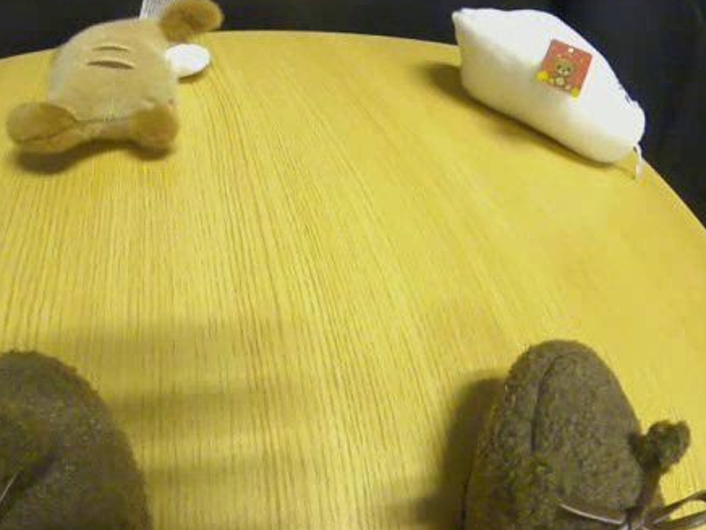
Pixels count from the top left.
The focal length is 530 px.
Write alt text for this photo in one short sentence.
A tan plush toy and a soft white item with a red bear tag lie on a yellowish wooden table, with two dark fuzzy shapes in the foreground.

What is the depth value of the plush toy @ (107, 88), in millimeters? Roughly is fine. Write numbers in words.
Three hundred fourteen millimetres

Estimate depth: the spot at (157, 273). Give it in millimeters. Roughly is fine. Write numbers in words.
Two hundred sixty-eight millimetres

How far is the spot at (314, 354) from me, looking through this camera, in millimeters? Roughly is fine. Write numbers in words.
Two hundred forty-five millimetres

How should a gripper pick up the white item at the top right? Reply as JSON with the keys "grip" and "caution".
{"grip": "close gently across its narrower width, near the middle", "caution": "it looks soft, so squeeze lightly and avoid pulling on the red tag"}

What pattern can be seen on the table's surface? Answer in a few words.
Fine wood-grain lines

